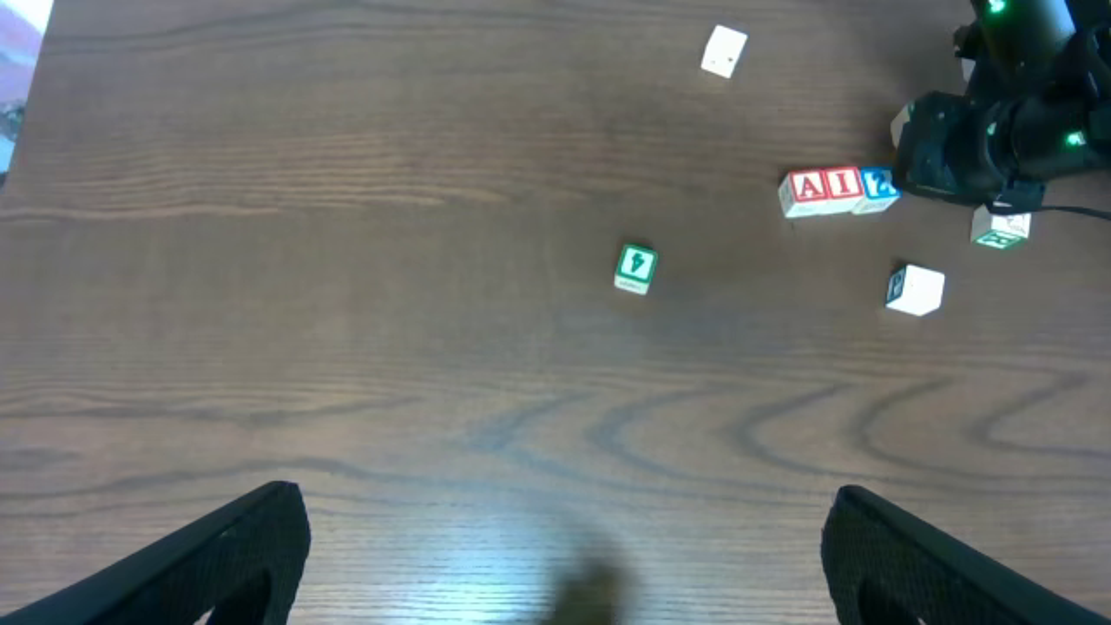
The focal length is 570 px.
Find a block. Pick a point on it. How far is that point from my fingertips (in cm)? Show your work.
Where the fingertips would meet: at (553, 512), depth ≈ 9.5 cm
Block: at (915, 287), depth ≈ 45.4 cm
Ahead = object depth − fingertip depth = 45.4 − 9.5 = 35.9 cm
Right of the fingertips ≈ 29.0 cm
Down from the fingertips ≈ -5.4 cm
Distance = √(ahead² + right² + down²) = √(35.9² + 29.0² + (-5.4)²) = 46.5 cm
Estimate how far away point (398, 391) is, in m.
0.486
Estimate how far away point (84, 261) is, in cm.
53.6
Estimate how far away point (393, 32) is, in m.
0.586
